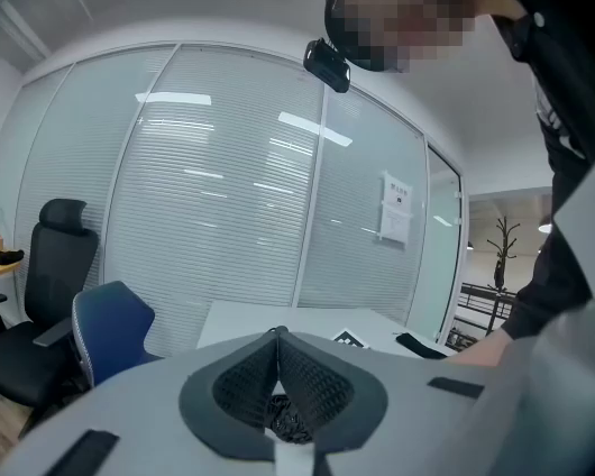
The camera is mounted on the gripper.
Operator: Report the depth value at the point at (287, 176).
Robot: 85.0 cm
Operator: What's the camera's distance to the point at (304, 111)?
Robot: 86.1 cm
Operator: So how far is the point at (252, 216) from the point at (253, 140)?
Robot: 39.0 cm
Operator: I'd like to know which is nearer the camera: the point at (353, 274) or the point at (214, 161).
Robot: The point at (214, 161)
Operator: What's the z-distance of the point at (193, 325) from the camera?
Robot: 72.5 cm
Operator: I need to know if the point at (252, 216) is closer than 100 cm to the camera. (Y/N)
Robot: Y
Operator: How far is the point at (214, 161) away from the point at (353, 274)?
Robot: 98.7 cm
